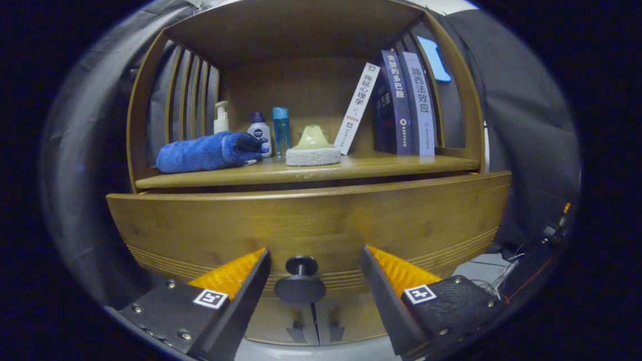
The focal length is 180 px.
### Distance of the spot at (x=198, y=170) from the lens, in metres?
0.237 metres

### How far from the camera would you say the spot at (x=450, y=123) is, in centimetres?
59.2 centimetres

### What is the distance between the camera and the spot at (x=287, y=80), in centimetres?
47.7 centimetres

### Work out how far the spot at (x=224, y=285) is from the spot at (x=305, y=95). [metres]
0.545 metres

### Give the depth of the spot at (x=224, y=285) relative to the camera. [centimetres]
8.0 centimetres

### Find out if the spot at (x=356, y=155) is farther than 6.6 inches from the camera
Yep

